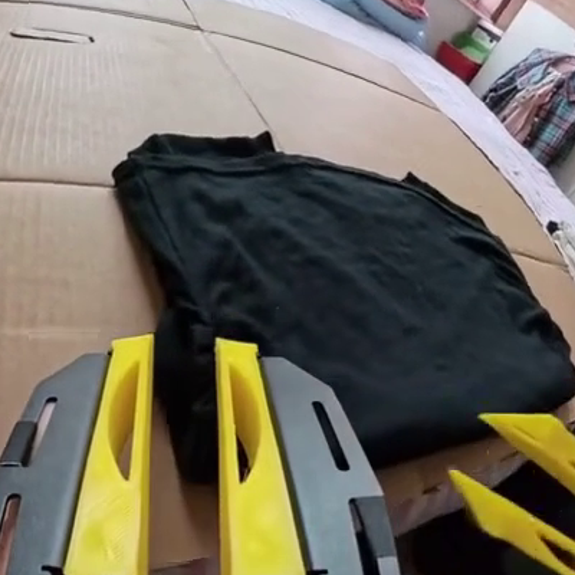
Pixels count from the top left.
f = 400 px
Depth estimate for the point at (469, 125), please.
8.0 ft.
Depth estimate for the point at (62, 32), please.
3.0 ft.
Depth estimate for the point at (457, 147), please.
5.9 ft.
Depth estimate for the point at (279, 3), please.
7.9 ft.
